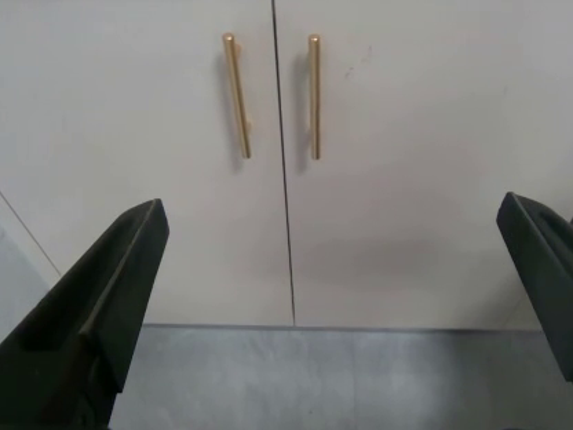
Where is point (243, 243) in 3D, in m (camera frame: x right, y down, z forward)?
(-0.064, 0.042, 0.672)

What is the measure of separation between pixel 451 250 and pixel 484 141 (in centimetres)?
20.8

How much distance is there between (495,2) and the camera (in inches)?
15.77

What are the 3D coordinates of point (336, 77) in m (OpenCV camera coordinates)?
(0.052, -0.140, 0.466)

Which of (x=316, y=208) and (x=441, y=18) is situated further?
(x=316, y=208)

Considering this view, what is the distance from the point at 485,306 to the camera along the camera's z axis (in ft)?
2.574

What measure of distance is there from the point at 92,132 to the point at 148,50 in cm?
13.5

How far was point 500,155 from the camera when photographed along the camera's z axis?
53.5 cm

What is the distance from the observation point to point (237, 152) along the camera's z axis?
0.545 meters

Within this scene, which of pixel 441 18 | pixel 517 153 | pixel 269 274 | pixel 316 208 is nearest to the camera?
pixel 441 18

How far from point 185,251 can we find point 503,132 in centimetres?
46.3

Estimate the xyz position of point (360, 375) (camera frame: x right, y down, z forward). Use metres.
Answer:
(0.147, 0.318, 0.881)

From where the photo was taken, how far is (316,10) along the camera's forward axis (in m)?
0.413

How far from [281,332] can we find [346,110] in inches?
22.98

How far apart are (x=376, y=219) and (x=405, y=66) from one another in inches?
9.19

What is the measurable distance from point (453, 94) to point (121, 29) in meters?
0.337

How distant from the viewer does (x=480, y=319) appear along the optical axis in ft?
2.673

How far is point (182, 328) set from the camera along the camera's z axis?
95.1 cm

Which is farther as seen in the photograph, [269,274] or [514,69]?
[269,274]

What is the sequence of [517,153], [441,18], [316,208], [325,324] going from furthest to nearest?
[325,324], [316,208], [517,153], [441,18]

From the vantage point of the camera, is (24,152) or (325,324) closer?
(24,152)

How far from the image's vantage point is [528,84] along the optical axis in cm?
46.4

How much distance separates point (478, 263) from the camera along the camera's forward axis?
694 mm
